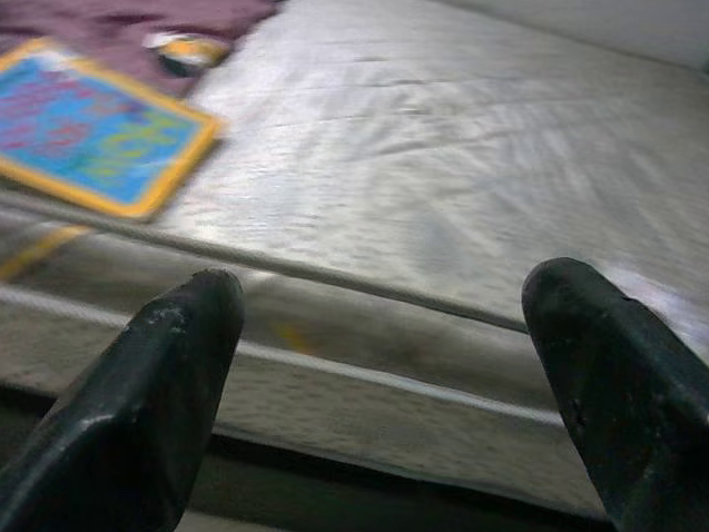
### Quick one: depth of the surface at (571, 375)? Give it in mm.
81 millimeters

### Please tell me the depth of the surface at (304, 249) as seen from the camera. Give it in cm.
36.4 centimeters

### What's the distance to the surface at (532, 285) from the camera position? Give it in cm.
9.9 centimeters

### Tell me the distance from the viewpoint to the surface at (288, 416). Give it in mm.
404 millimeters

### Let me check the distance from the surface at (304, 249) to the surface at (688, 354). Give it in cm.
31.5 centimeters

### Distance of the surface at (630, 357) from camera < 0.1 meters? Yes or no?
yes

